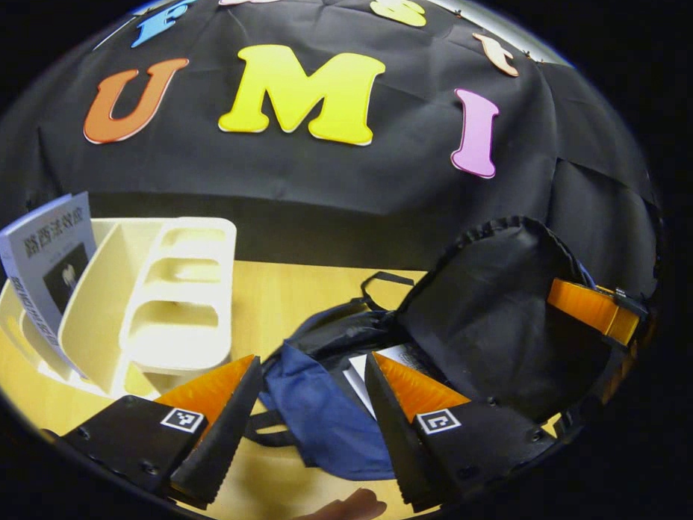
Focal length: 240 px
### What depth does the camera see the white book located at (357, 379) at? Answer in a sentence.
Seen from the camera, the white book located at (357, 379) lies at a depth of 26.8 centimetres.

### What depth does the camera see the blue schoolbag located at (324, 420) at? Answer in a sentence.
Seen from the camera, the blue schoolbag located at (324, 420) lies at a depth of 20.4 centimetres.

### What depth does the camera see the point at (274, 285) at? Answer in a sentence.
Seen from the camera, the point at (274, 285) lies at a depth of 47.7 centimetres.

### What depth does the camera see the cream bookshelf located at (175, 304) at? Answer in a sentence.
Seen from the camera, the cream bookshelf located at (175, 304) lies at a depth of 17.7 centimetres.

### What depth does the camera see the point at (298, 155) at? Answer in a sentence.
Seen from the camera, the point at (298, 155) lies at a depth of 45.5 centimetres.

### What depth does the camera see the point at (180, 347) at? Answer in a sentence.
Seen from the camera, the point at (180, 347) lies at a depth of 14.6 centimetres.

